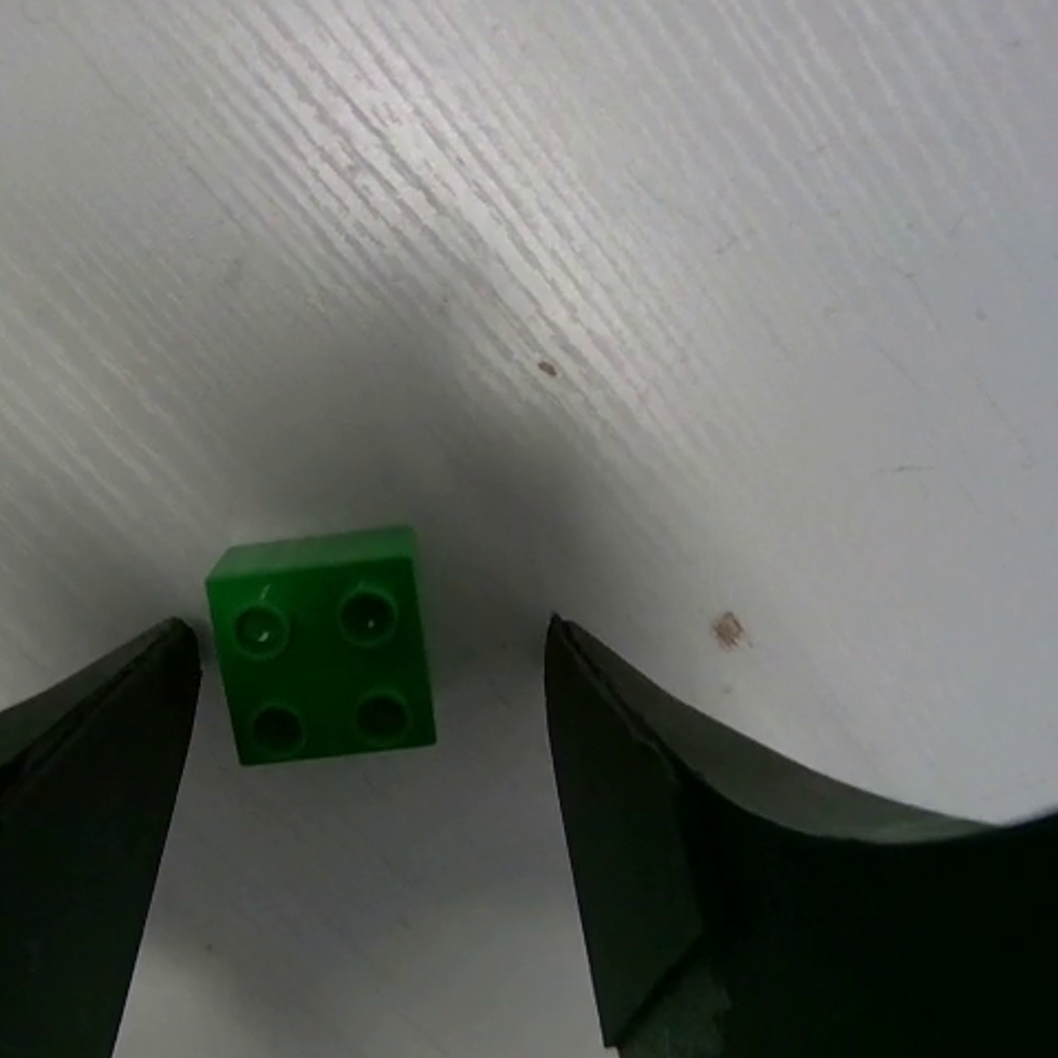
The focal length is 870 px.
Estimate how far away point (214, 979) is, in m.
0.17
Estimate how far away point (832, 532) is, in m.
0.15
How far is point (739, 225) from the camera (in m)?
0.13
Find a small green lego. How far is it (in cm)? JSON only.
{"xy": [322, 646], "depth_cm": 13.0}
